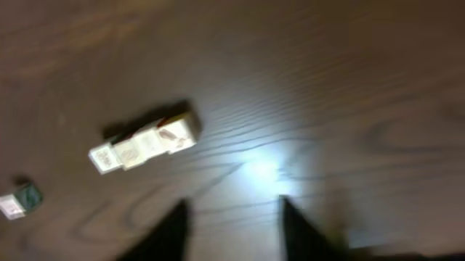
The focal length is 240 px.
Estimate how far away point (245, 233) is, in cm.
31.5
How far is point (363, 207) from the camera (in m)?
0.28
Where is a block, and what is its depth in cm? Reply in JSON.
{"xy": [102, 155], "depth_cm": 26.0}
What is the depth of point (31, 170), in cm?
31.9
